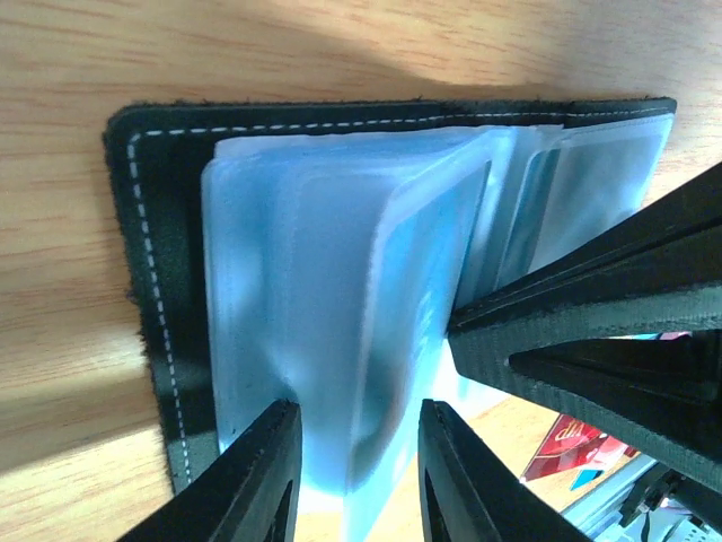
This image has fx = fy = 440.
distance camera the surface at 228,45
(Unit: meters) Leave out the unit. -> 0.065
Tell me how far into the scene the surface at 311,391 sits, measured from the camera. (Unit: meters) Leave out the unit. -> 0.092
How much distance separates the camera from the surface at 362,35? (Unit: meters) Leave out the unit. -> 0.076
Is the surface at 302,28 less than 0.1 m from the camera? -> yes
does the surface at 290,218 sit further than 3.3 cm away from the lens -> yes
